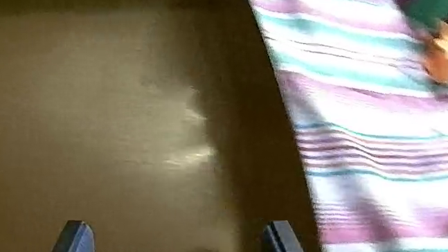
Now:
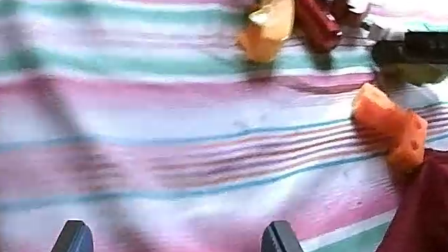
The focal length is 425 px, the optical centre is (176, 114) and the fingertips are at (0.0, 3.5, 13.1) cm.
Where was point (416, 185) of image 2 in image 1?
out of view
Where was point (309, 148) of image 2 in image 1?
out of view
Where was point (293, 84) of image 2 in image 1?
out of view
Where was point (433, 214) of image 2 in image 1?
out of view
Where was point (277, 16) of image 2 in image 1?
out of view
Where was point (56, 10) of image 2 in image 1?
[282, 23]
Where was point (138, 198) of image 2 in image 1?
[370, 177]
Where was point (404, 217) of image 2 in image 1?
out of view
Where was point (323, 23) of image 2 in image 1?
out of view
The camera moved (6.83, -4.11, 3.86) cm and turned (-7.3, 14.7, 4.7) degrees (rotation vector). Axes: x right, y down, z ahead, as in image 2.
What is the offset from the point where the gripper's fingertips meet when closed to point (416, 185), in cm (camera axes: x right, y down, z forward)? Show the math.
Same point in image 1: out of view, so can't triangulate
Estimated depth ≈ 25.2 cm
Right of the camera ≈ 16.2 cm
Down from the camera ≈ 4.9 cm
Offset = (right, down, depth) - fingertips = (16.2, 4.9, 25.2) - (0.0, 3.5, 13.1) = (16.2, 1.4, 12.1) cm
Is that point where the fingertips would close? no
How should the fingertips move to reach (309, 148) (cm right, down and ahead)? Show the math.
Same point in image 1: out of view, so can't triangulate
Estimated depth ≈ 25.1 cm
Right of the camera ≈ 8.1 cm
Down from the camera ≈ 2.1 cm
Offset = (right, down, depth) - fingertips = (8.1, 2.1, 25.1) - (0.0, 3.5, 13.1) = (8.1, -1.4, 12.0) cm
Is that point where the fingertips would close? no
